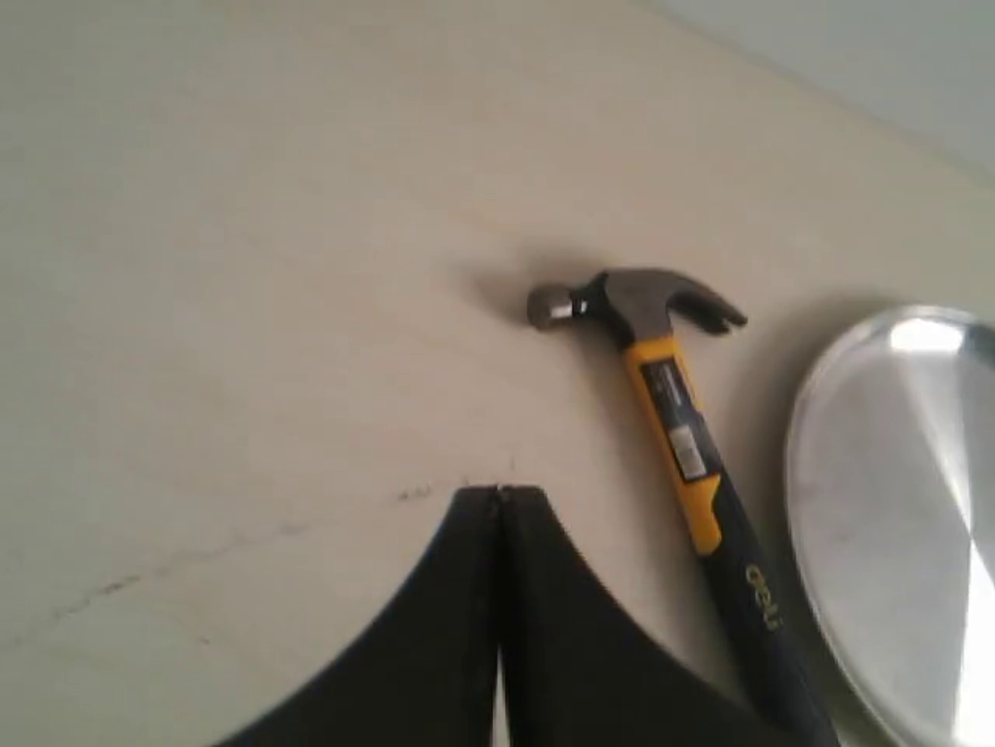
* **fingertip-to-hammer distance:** 26 cm
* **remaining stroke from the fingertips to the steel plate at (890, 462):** 26 cm
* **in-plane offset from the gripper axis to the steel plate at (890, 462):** right: 21 cm, then down: 14 cm
